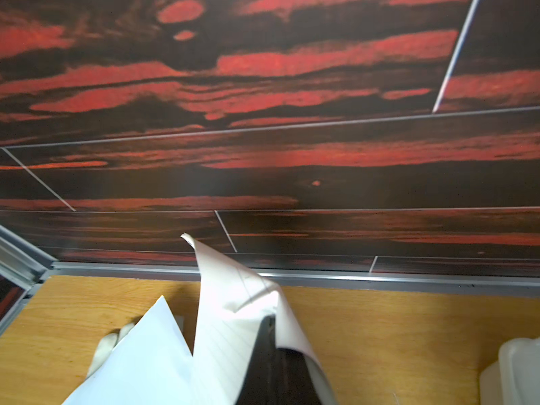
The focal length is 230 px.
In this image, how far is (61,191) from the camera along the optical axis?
1.010 feet

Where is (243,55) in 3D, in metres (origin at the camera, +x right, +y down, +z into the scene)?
(-0.020, -0.103, 0.168)

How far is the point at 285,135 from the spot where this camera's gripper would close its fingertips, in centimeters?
16.0

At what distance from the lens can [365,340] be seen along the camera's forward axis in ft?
1.015

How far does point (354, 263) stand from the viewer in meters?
0.368

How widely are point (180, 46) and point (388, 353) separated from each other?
0.386 metres

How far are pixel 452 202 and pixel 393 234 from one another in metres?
0.074

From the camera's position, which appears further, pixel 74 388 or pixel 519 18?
pixel 74 388

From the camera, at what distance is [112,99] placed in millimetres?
202

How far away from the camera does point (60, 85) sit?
7.78 inches

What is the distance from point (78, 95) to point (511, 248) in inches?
20.47

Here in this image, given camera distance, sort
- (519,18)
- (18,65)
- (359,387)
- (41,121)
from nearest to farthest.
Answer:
1. (519,18)
2. (18,65)
3. (41,121)
4. (359,387)

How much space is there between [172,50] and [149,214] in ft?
0.735

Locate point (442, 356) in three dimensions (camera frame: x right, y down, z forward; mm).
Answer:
(216, 179, 287)

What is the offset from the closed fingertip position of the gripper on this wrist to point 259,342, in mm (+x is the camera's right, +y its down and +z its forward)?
(-3, -6, -18)

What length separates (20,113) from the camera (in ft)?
0.729

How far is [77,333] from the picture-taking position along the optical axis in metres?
0.361

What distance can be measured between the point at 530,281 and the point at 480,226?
0.547 feet

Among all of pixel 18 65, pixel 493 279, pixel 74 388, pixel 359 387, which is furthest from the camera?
pixel 493 279

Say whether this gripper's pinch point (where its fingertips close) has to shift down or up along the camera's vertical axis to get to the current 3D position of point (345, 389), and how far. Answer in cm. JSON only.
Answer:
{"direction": "down", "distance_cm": 16.2}

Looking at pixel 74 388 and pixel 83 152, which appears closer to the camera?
pixel 83 152

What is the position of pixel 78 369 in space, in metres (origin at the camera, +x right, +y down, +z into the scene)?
(-0.278, 0.225, 0.327)

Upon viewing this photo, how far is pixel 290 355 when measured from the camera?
0.071 m

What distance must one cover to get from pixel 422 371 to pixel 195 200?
34.3 cm

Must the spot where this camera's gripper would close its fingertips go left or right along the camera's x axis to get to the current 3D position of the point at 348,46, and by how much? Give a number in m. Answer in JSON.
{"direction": "right", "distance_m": 0.055}

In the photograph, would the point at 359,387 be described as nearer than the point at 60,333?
Yes

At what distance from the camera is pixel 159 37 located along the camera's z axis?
0.165m
